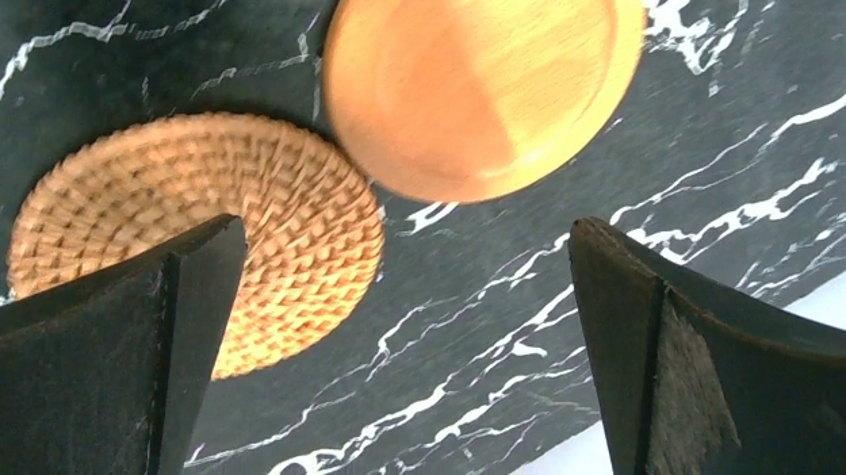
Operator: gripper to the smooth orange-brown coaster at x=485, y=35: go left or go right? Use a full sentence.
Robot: From the hand's current position, the smooth orange-brown coaster at x=485, y=35 is to the right.
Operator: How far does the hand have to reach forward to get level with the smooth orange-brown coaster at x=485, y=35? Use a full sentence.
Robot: In the pointing direction, the distance still to close between the jaws and the smooth orange-brown coaster at x=485, y=35 is 1.4 in.
